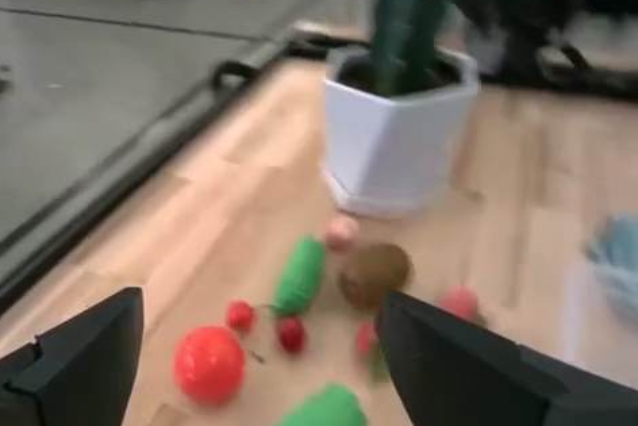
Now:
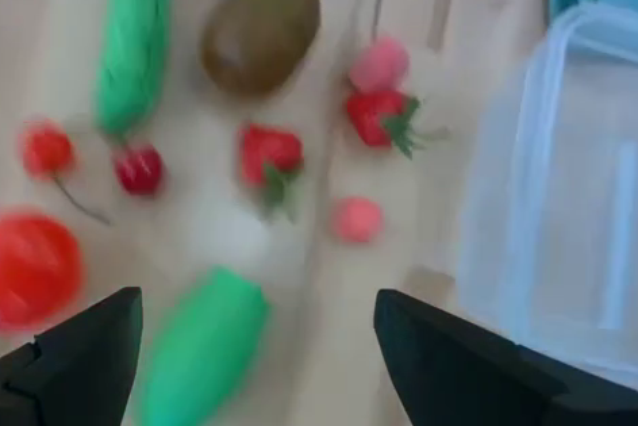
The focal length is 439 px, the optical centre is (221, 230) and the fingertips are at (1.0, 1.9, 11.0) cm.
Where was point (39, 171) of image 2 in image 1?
[233, 325]
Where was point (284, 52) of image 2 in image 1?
[388, 281]
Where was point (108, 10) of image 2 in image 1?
[290, 257]
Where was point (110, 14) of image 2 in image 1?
[290, 258]
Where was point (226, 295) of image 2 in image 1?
[328, 398]
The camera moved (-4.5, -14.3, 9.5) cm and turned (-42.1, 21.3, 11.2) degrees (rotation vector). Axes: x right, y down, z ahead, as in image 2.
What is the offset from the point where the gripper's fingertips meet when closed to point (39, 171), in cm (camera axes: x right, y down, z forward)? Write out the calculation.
Same point in image 1: (233, 325)
Lens distortion: small
Without the rotation = (233, 325) rotated by (42.1, -21.3, -11.2) degrees = (31, -15)
Parallax in y = -15 - 171 = -186 px
Pixels from centre = -15 - 230 = -245 px
Depth = (focal length * move down - pixels from centre * move ahead) / parallax = (439 * (-14.3) - (-245) * 9.5) / (-186) = (-6277.7 - (-2327.5)) / (-186) = -3950.2 / (-186) = 21.2 cm
Right of the camera = (x - centre x) * depth / focal length = (39 - 221) * 21.2 / 439 = -8.8 cm
Down from the camera = (y - centre y) * depth / focal length = (171 - 230) * 21.2 / 439 = -2.8 cm
Offset = (right, down, depth) - fingertips = (-8.8, -2.8, 21.2) - (1.0, 1.9, 11.0) = (-9.8, -4.7, 10.2) cm
Between the fingers? no
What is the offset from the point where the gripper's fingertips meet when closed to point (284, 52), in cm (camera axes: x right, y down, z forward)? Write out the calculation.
Same point in image 1: (388, 281)
Lens distortion: small
Without the rotation = (388, 281) rotated by (42.1, -21.3, -11.2) degrees = (199, -100)
Parallax in y = -100 - 52 = -152 px
Pixels from centre = -100 - 230 = -330 px
Depth = (focal length * move down - pixels from centre * move ahead) / parallax = (439 * (-14.3) - (-330) * 9.5) / (-152) = (-6277.7 - (-3135)) / (-152) = -3142.7 / (-152) = 20.7 cm
Right of the camera = (x - centre x) * depth / focal length = (284 - 221) * 20.7 / 439 = 3.0 cm
Down from the camera = (y - centre y) * depth / focal length = (52 - 230) * 20.7 / 439 = -8.4 cm
Offset = (right, down, depth) - fingertips = (3.0, -8.4, 20.7) - (1.0, 1.9, 11.0) = (2.0, -10.3, 9.7) cm
Between the fingers? no
